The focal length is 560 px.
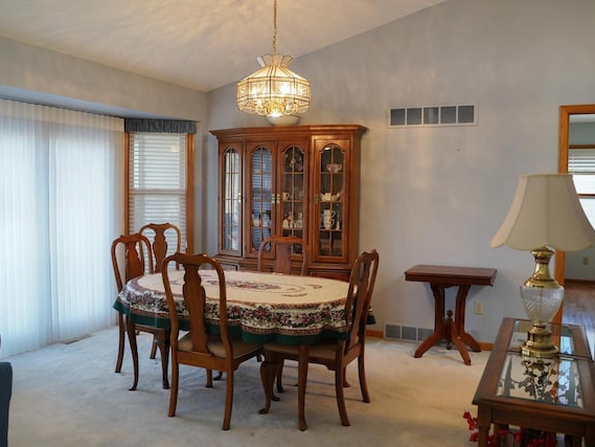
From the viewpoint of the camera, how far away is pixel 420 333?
16.4ft

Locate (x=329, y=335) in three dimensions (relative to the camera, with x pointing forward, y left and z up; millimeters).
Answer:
(3171, -184, -637)

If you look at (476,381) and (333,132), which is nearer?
(476,381)

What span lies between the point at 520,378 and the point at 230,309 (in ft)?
5.33

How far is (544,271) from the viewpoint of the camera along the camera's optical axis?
7.89 ft

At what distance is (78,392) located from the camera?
12.0ft

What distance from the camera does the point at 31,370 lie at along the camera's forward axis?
13.4 feet

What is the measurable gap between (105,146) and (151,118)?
1.76 feet

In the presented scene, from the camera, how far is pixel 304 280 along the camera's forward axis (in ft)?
12.7

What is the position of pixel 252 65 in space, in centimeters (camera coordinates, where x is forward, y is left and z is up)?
(529, 43, 150)

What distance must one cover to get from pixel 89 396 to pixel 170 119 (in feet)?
9.66

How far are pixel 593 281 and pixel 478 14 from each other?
5332 millimetres

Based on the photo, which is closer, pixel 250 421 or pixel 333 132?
pixel 250 421

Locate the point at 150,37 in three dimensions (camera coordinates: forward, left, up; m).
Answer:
(4.24, 1.13, 1.42)

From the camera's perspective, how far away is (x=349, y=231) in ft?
16.3

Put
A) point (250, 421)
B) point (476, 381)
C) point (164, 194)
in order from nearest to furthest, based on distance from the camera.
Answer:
point (250, 421), point (476, 381), point (164, 194)

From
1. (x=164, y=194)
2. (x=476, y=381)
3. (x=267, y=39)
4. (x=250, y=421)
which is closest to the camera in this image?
(x=250, y=421)

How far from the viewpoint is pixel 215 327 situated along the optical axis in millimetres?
3185

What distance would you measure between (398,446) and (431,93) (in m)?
3.08

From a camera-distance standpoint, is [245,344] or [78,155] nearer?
[245,344]

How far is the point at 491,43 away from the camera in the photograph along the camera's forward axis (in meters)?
4.65

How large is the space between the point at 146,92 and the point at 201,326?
2.72 metres

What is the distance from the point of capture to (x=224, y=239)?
5.46 m
